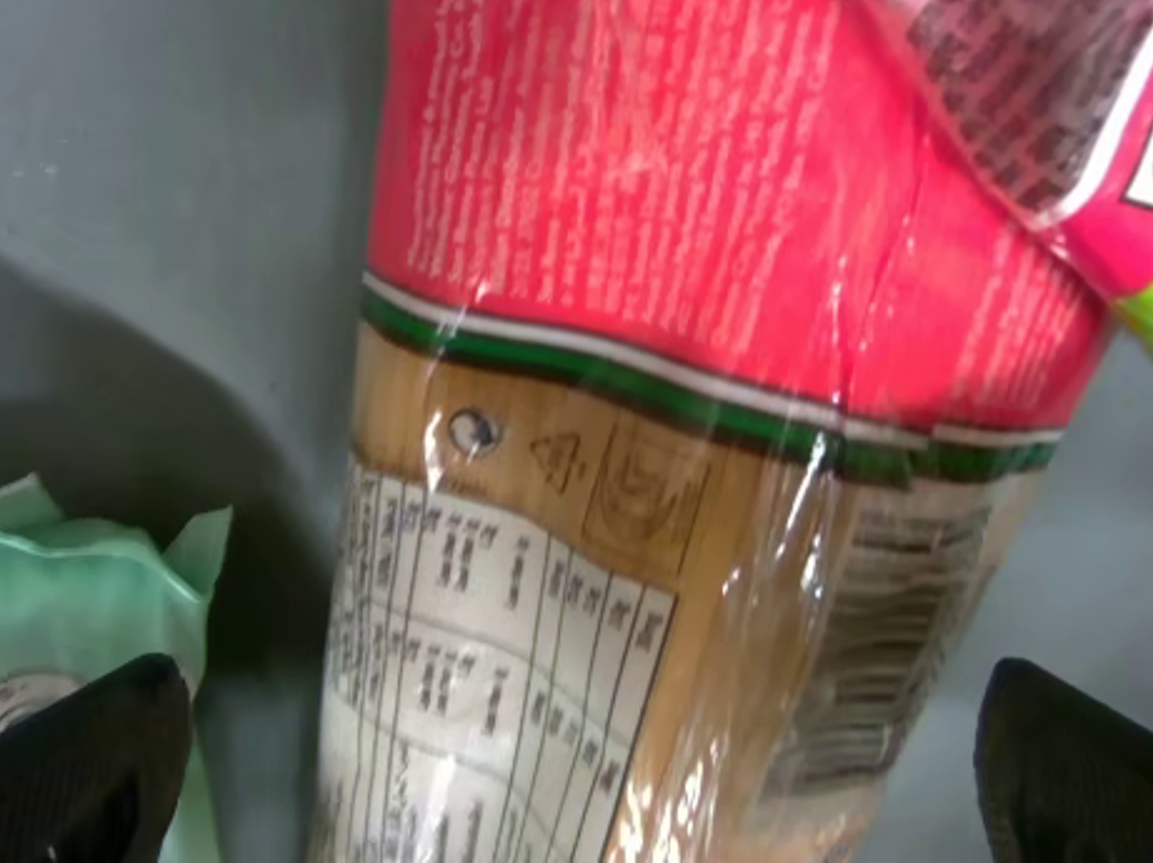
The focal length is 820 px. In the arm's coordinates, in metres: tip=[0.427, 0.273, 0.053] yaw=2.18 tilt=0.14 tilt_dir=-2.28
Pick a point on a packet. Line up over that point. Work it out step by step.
Packet: pixel (1149, 86)
Where the gripper would land: (561, 702)
Offset right in the image ≈ 0.041 m
Offset up in the image ≈ 0.067 m
Image right, in the arm's axes = (cos(yaw), sin(yaw)) = (cos(2.18), sin(2.18)) = (-0.572, 0.820)
Image up, in the arm's axes = (-sin(yaw), cos(yaw)) = (-0.820, -0.572)
Move = offset right * image right + offset up * image up = 0.041 * (-0.572, 0.820) + 0.067 * (-0.820, -0.572) = (-0.078, -0.005) m
Goal = tip + move = (0.427, 0.273) + (-0.078, -0.005) = (0.349, 0.268) m
Distance to move = sqrt((-0.078)^2 + (-0.005)^2) = 0.078 m
Lined up to begin with (within 0.02 m)? 0.078 >= 0.02, so no
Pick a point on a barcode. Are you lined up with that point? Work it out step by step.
Barcode: pixel (904, 586)
Where the gripper would land: (561, 702)
Offset right in the image ≈ 0.034 m
Offset up in the image ≈ 0.020 m
Image right, in the arm's axes = (cos(yaw), sin(yaw)) = (cos(2.18), sin(2.18)) = (-0.572, 0.820)
Image up, in the arm's axes = (-sin(yaw), cos(yaw)) = (-0.820, -0.572)
Move = offset right * image right + offset up * image up = 0.034 * (-0.572, 0.820) + 0.020 * (-0.820, -0.572) = (-0.036, 0.016) m
Goal = tip + move = (0.427, 0.273) + (-0.036, 0.016) = (0.391, 0.289) m
Distance to move = sqrt((-0.036)^2 + 0.016^2) = 0.039 m
Lined up (within 0.02 m)? 0.039 >= 0.02, so no
